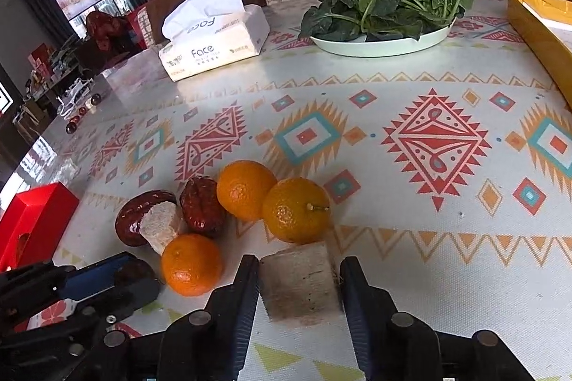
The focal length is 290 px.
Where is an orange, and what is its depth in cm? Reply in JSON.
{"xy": [245, 183], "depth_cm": 15.4}
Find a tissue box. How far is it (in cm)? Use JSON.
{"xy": [213, 42], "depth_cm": 32.8}
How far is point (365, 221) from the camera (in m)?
0.153
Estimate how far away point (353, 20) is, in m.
0.261
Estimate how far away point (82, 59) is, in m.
2.570
